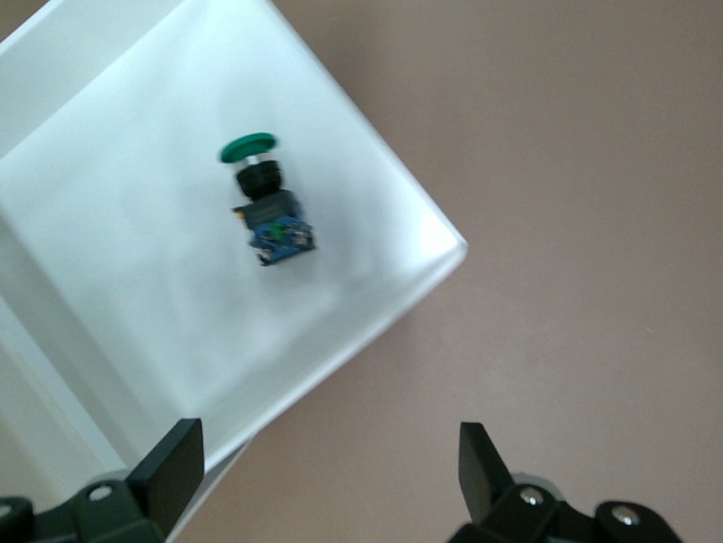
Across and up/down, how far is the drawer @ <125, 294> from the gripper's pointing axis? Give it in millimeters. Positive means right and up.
-161, 26
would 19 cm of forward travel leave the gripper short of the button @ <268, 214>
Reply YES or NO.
NO
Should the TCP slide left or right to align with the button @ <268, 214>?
left
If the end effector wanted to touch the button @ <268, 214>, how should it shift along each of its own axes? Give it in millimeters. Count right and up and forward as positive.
-46, 83, 111
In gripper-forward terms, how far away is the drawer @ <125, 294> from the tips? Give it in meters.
0.158
